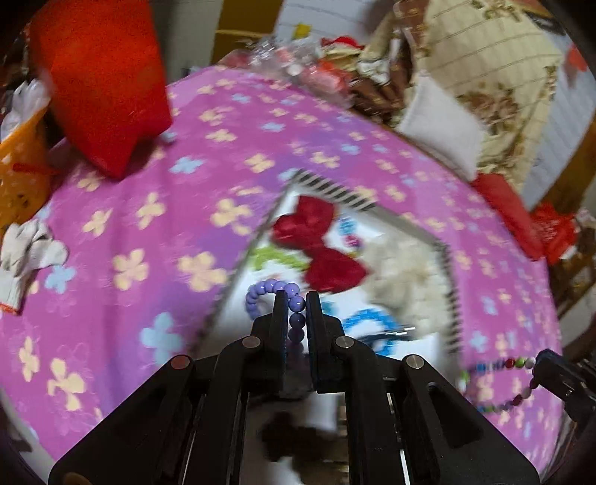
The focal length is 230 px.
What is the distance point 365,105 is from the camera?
688 mm

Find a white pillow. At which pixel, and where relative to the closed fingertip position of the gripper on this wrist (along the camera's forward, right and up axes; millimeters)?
[443,131], offset (547, 584, 474)

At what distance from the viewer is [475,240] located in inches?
14.83

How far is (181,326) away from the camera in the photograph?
0.155 metres

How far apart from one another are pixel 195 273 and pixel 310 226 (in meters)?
0.117

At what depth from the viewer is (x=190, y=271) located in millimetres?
185

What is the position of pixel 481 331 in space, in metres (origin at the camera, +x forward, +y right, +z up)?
(0.235, 0.274, -0.128)

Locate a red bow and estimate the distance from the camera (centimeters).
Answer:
(320, 243), 21.7 centimeters

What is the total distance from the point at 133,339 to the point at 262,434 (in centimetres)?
12.0

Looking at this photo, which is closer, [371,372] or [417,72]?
[371,372]

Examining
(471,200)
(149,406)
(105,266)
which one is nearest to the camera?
(149,406)

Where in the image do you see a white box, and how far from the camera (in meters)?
(406, 269), 0.207 meters

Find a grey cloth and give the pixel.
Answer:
[26, 254]

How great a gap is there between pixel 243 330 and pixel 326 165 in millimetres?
278

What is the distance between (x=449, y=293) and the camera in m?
0.213

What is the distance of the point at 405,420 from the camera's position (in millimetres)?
50

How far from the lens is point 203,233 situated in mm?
212

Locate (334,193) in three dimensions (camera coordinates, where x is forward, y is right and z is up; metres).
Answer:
(0.262, 0.047, 0.059)

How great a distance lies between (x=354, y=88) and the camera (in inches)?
26.87

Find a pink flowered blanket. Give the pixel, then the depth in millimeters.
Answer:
[149,209], 204 millimeters

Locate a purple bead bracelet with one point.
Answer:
(261, 293)

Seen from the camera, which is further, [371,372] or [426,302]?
[426,302]

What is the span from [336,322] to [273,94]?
1.959 feet
